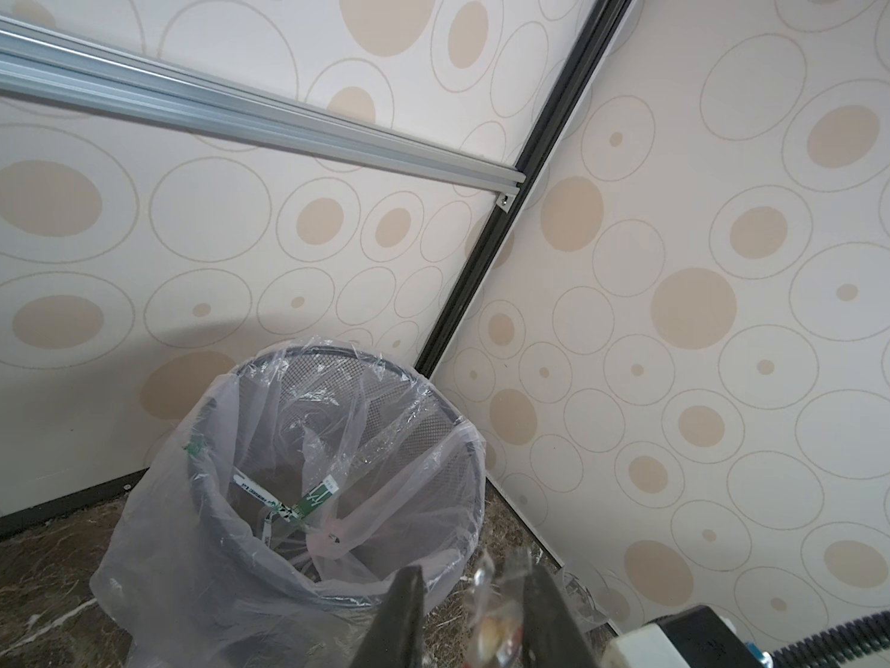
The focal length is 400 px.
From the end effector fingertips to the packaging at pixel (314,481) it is 14.6 inches.
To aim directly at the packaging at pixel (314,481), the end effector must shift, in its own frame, down.
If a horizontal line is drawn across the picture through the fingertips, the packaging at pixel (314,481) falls above it.
